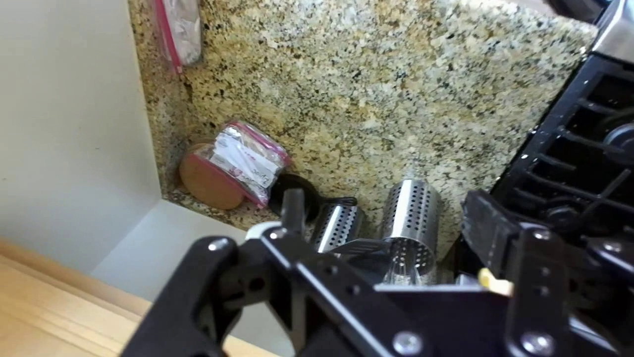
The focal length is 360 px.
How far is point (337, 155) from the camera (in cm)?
84.9
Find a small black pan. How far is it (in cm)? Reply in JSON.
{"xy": [289, 181], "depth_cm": 92.4}
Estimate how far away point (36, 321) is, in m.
0.43
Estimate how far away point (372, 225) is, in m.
0.96
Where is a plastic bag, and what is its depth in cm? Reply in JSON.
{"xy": [251, 159], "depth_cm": 84.5}
